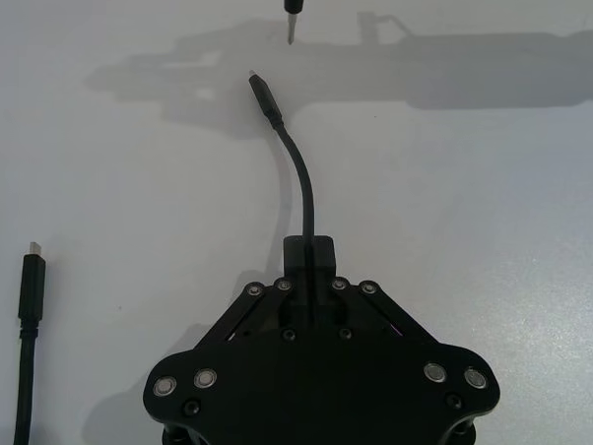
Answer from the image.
[INFO] the surface at (114, 293) distance to camera: 16 cm.
[INFO] distance between the surface at (114, 293) and the slim plug seen at (264, 95): 13 cm.
[INFO] the surface at (295, 125) compared to the surface at (108, 220), nearer: The surface at (108, 220).
[INFO] farther one between the surface at (341, 226) and the slim plug seen at (264, 95): The slim plug seen at (264, 95).
[INFO] camera-to-surface at (395, 58) distance: 26 cm.
[INFO] nearest pick (the surface at (581, 184), the surface at (208, 431)): The surface at (208, 431).
